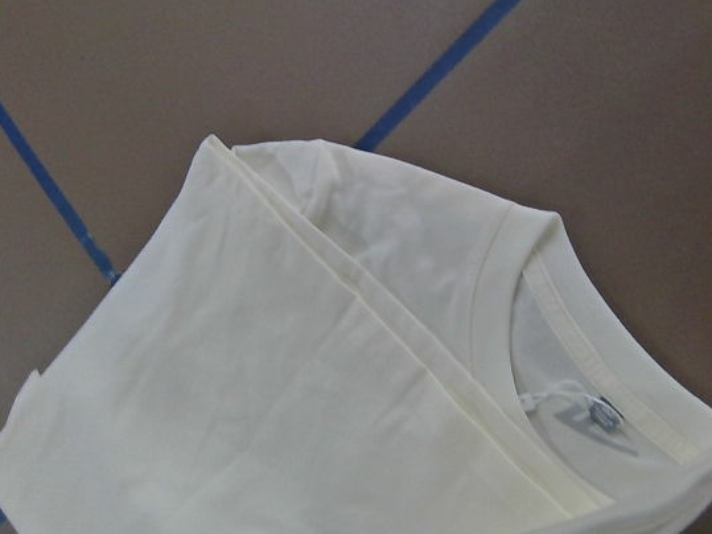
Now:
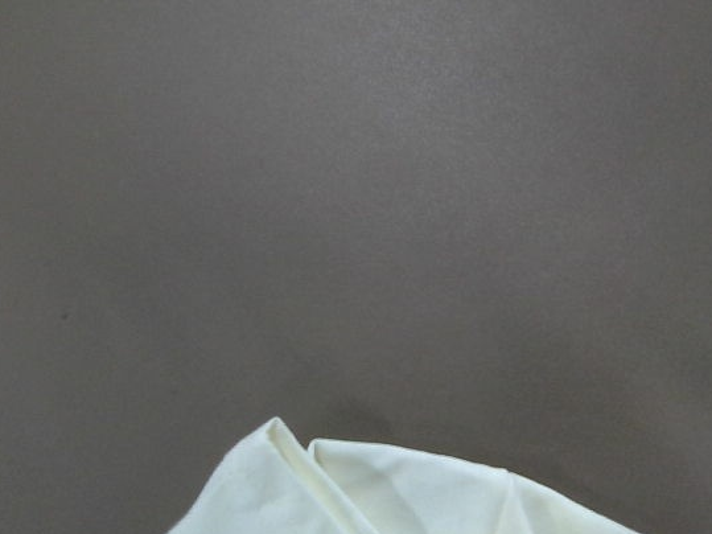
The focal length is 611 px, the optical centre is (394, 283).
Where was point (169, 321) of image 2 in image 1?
[133, 53]
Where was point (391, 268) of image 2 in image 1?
[236, 8]
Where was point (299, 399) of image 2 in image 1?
[194, 81]
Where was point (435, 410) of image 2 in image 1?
[255, 76]
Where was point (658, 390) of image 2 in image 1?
[357, 50]
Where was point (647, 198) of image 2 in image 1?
out of view
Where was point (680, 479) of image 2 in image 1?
[363, 91]
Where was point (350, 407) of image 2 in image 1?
[217, 81]
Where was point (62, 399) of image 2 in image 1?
[84, 101]
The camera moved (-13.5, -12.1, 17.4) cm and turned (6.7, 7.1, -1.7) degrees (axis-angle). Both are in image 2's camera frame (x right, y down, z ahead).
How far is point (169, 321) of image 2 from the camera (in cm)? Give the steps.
Same point in image 1: (133, 53)
Lens distortion: small
With the camera's turn undone = (133, 53) rotated by (-6.7, -7.1, 1.7) degrees = (56, 111)
Shift in y = 111 - 321 = -210 px
Pixels from centre = 111 - 283 = -172 px
Depth = (focal length × move down - pixels from centre × move ahead) / shift = (611 × (-12.1) - (-172) × 17.4) / (-210) = (-7393.1 - (-2992.8)) / (-210) = -4400.3 / (-210) = 21.0 cm
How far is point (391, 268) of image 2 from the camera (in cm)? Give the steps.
Same point in image 1: (236, 8)
Lens distortion: small
With the camera's turn undone = (236, 8) rotated by (-6.7, -7.1, 1.7) degrees = (169, 76)
Shift in x = 169 - 391 = -222 px
Pixels from centre = 169 - 394 = -225 px
Depth = (focal length × move right - pixels from centre × move ahead) / shift = (611 × (-13.5) - (-225) × 17.4) / (-222) = (-8248.5 - (-3915)) / (-222) = -4333.5 / (-222) = 19.5 cm
